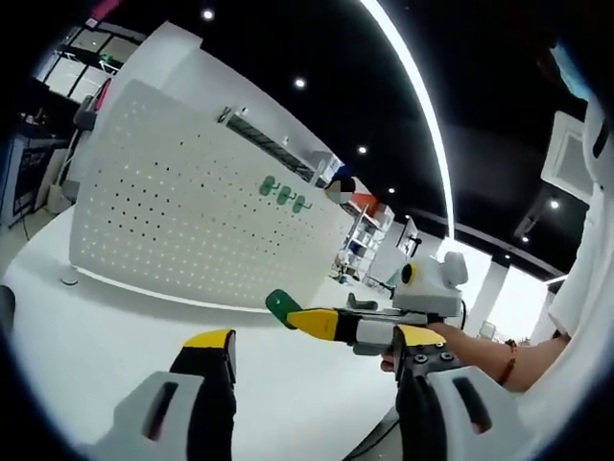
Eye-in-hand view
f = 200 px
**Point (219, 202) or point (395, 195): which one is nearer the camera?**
point (219, 202)

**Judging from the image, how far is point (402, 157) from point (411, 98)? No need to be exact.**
around 5 ft

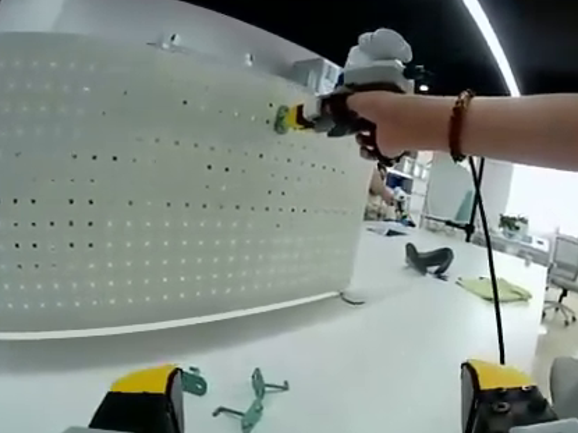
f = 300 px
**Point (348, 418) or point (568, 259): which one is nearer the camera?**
point (348, 418)

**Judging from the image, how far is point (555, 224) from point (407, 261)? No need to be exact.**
around 16 ft

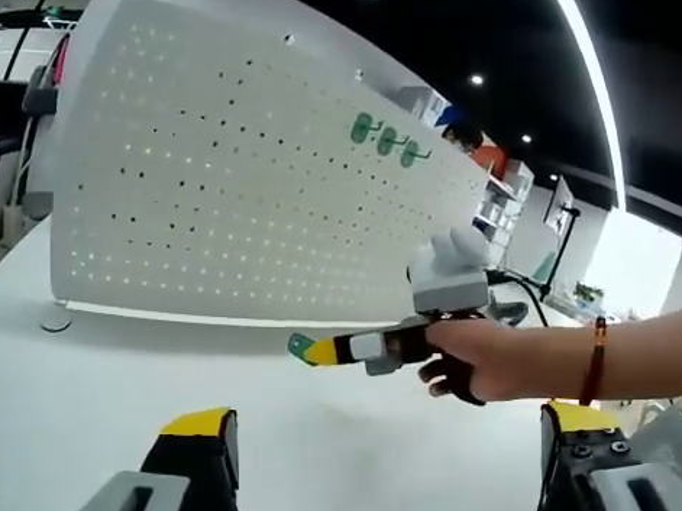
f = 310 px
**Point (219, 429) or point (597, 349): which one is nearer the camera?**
point (219, 429)

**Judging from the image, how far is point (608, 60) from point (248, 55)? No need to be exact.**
around 10 ft

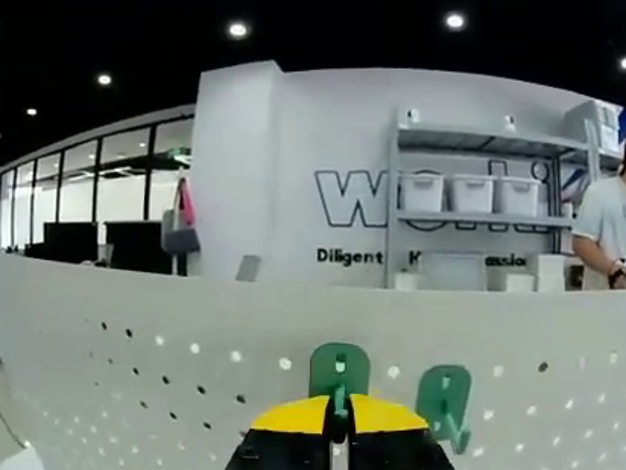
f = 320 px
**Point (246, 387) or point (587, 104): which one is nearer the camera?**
point (246, 387)

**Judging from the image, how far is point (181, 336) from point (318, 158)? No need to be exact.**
around 8 ft

